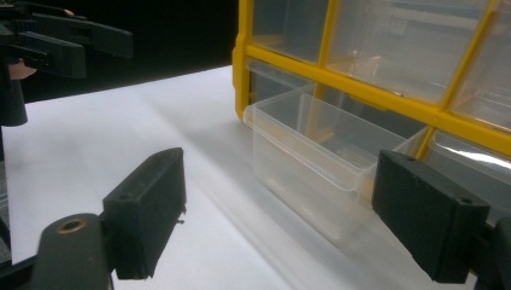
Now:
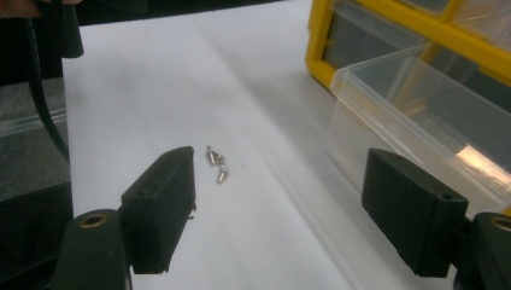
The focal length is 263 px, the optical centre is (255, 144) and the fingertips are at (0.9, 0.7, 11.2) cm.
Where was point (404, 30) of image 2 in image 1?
[298, 77]
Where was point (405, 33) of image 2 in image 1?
[300, 78]
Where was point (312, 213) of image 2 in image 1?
[252, 232]
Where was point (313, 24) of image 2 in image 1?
[236, 81]
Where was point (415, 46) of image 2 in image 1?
[305, 86]
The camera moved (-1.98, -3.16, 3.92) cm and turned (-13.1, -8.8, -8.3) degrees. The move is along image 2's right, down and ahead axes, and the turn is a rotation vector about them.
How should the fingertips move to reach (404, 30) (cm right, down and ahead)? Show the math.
Same point in image 1: (298, 77)
Lens distortion: small
Without the rotation = (298, 77) rotated by (13.1, 8.8, 8.3) degrees = (362, 15)
Shift in x = 362 - 404 = -42 px
Pixels from centre = 362 - 255 = 107 px
Depth = (focal length * move right - pixels from centre * move ahead) / shift = (263 * (-1.98) - 107 * 3.92) / (-42) = (-520.74 - 419.44) / (-42) = -940.18 / (-42) = 22.4 cm
Right of the camera: about 12.9 cm
Down from the camera: about -9.8 cm
Offset = (right, down, depth) - fingertips = (12.9, -9.8, 22.4) - (0.9, 0.7, 11.2) = (12.0, -10.5, 11.2) cm
Between the fingers? no
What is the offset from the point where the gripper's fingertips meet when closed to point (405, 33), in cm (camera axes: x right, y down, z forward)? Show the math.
Same point in image 1: (300, 78)
Lens distortion: small
Without the rotation = (300, 78) rotated by (13.1, 8.8, 8.3) degrees = (364, 16)
Shift in x = 364 - 405 = -41 px
Pixels from centre = 364 - 255 = 109 px
Depth = (focal length * move right - pixels from centre * move ahead) / shift = (263 * (-1.98) - 109 * 3.92) / (-41) = (-520.74 - 427.28) / (-41) = -948.02 / (-41) = 23.1 cm
Right of the camera: about 13.4 cm
Down from the camera: about -9.9 cm
Offset = (right, down, depth) - fingertips = (13.4, -9.9, 23.1) - (0.9, 0.7, 11.2) = (12.5, -10.6, 11.9) cm
Between the fingers? no
